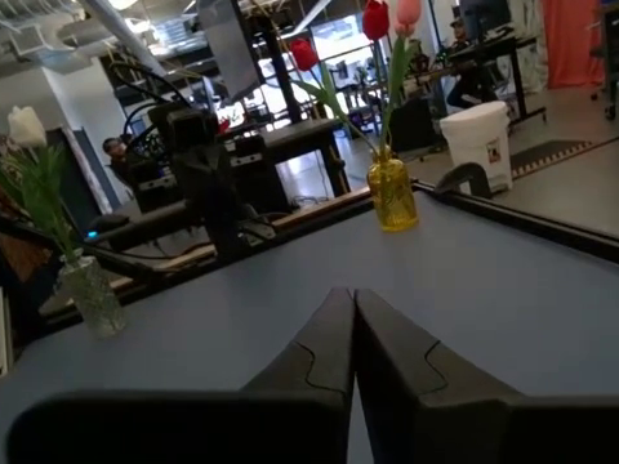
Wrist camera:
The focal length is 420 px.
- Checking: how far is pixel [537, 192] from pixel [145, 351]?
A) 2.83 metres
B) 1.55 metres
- A
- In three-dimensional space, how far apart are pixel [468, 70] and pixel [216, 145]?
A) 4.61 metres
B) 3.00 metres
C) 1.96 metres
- A
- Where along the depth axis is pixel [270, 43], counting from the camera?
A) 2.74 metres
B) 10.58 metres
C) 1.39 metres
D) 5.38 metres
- C
